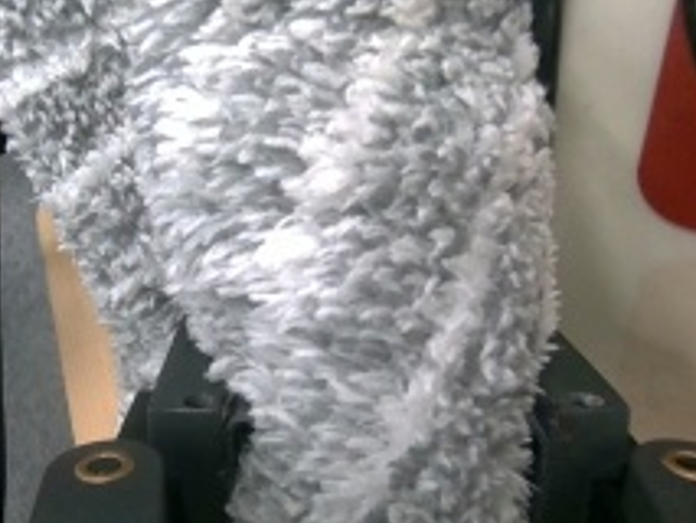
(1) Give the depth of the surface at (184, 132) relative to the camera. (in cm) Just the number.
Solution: 7.7
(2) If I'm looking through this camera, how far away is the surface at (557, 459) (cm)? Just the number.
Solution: 7.6
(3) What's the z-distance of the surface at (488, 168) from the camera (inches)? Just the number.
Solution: 3.0
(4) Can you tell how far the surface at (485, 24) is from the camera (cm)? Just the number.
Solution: 7.7
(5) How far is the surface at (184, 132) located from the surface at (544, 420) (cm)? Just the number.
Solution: 5.0
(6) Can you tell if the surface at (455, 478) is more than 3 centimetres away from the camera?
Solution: Yes
